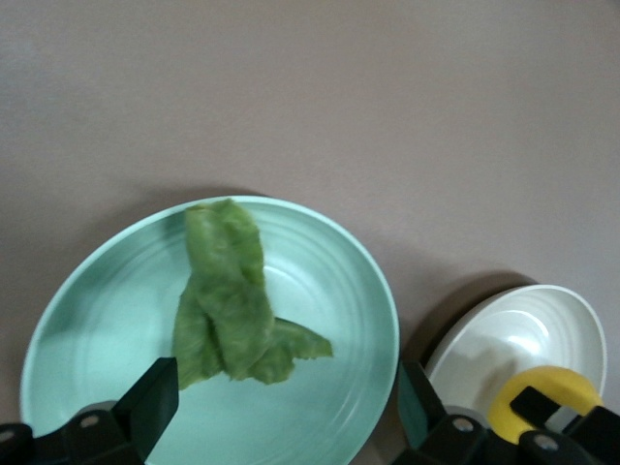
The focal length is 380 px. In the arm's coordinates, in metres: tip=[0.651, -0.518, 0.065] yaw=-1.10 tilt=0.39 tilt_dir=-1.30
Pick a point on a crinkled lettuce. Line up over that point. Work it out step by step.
Crinkled lettuce: pixel (229, 331)
Spot straight below the gripper: (264, 339)
Error right in the picture ≈ -0.020 m
Error up in the picture ≈ 0.010 m
Picture right, in the arm's axes = (cos(yaw), sin(yaw)) = (cos(-1.10), sin(-1.10)) = (0.454, -0.891)
Picture up, in the arm's axes = (-sin(yaw), cos(yaw)) = (0.891, 0.454)
Move = error right · picture right + error up · picture up = -0.020 · (0.454, -0.891) + 0.010 · (0.891, 0.454) = (0.000, 0.022) m
Goal = tip + move = (0.651, -0.518) + (0.000, 0.022) = (0.651, -0.496) m
Distance to move = √(0.000² + 0.022²) = 0.022 m
Lined up to begin with (within 0.02 m)? 0.022 ≥ 0.02, so no
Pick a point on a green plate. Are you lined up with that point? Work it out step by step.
Green plate: pixel (104, 328)
Spot straight below the gripper: (264, 339)
Error right in the picture ≈ -0.078 m
Error up in the picture ≈ 0.015 m
Picture right, in the arm's axes = (cos(yaw), sin(yaw)) = (cos(-1.10), sin(-1.10)) = (0.454, -0.891)
Picture up, in the arm's axes = (-sin(yaw), cos(yaw)) = (0.891, 0.454)
Move = error right · picture right + error up · picture up = -0.078 · (0.454, -0.891) + 0.015 · (0.891, 0.454) = (-0.022, 0.076) m
Goal = tip + move = (0.651, -0.518) + (-0.022, 0.076) = (0.629, -0.442) m
Distance to move = √((-0.022)² + 0.076²) = 0.079 m
Lined up (within 0.02 m)? 0.079 ≥ 0.02, so no
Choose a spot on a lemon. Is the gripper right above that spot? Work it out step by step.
Lemon: pixel (565, 387)
Spot straight below the gripper: (264, 339)
Error right in the picture ≈ 0.186 m
Error up in the picture ≈ -0.050 m
Picture right, in the arm's axes = (cos(yaw), sin(yaw)) = (cos(-1.10), sin(-1.10)) = (0.454, -0.891)
Picture up, in the arm's axes = (-sin(yaw), cos(yaw)) = (0.891, 0.454)
Move = error right · picture right + error up · picture up = 0.186 · (0.454, -0.891) + (-0.050) · (0.891, 0.454) = (0.040, -0.188) m
Goal = tip + move = (0.651, -0.518) + (0.040, -0.188) = (0.691, -0.706) m
Distance to move = √(0.040² + (-0.188)²) = 0.192 m
Lined up (within 0.02 m)? 0.192 ≥ 0.02, so no
